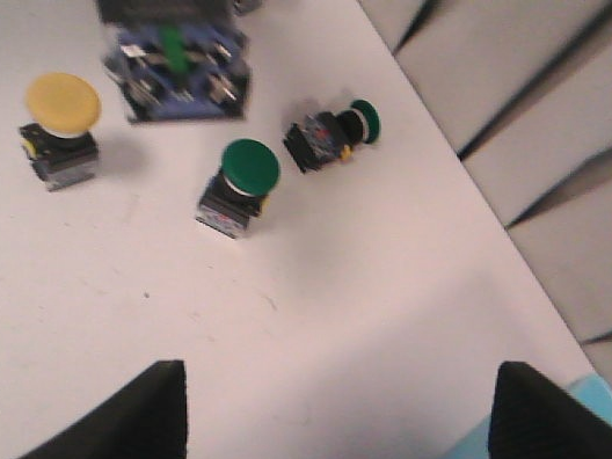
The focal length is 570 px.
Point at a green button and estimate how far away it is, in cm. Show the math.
Location: (249, 165)
Opposite edges: (229, 145), (271, 187)
Apparent span = sqrt((271 - 229)**2 + (187 - 145)**2) = 59 px
Physical span ~ 3.7 cm
Depth = focal length * physical span / apparent span = 570 * 3.7 / 59 = 35.7 cm
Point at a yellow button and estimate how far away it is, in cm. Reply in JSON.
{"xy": [62, 101], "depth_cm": 31.9}
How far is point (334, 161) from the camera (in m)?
0.492
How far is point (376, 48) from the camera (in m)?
0.566
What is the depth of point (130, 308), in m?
0.374
